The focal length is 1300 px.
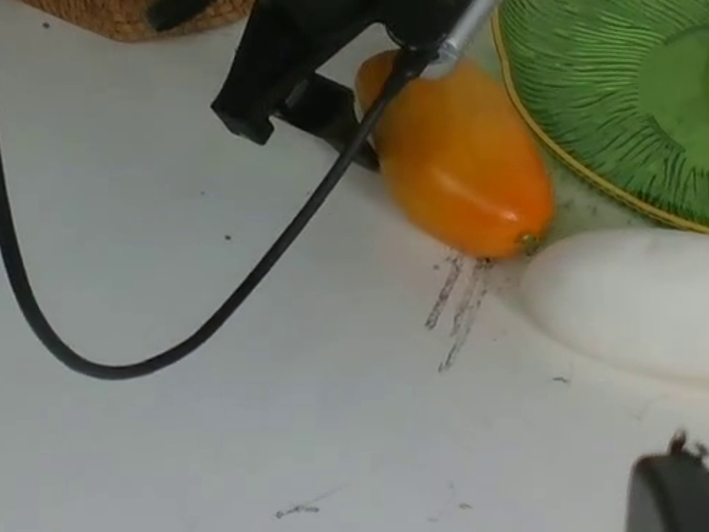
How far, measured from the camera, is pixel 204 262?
0.57 m

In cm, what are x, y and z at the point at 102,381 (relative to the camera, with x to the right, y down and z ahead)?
(-10.4, 4.8, 53.7)

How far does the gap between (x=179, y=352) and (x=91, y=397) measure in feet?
0.13

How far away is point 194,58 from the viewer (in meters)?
0.66

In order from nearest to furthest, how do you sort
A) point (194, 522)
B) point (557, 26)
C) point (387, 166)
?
point (194, 522)
point (387, 166)
point (557, 26)

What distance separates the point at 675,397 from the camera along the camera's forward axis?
0.53 m

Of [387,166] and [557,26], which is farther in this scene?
[557,26]

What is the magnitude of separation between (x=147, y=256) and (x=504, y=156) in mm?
163

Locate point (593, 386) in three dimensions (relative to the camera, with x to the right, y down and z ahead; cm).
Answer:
(9.6, 4.8, 53.6)

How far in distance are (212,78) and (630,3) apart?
0.22 m

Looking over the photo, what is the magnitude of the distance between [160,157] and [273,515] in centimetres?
19.7

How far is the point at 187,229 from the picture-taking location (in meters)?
0.59

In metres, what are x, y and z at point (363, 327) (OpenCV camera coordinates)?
(0.004, 0.026, 0.554)

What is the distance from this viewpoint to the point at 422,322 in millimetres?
555

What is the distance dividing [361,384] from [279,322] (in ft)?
0.15

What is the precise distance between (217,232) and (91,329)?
0.07 m

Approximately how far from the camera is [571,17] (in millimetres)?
658

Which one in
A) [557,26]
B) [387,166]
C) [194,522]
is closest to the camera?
[194,522]

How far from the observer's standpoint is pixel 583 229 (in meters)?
0.58

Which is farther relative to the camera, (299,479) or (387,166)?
(387,166)

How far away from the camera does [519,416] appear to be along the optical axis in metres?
0.53

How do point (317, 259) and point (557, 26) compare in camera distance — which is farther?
point (557, 26)

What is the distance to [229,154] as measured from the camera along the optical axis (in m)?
0.61
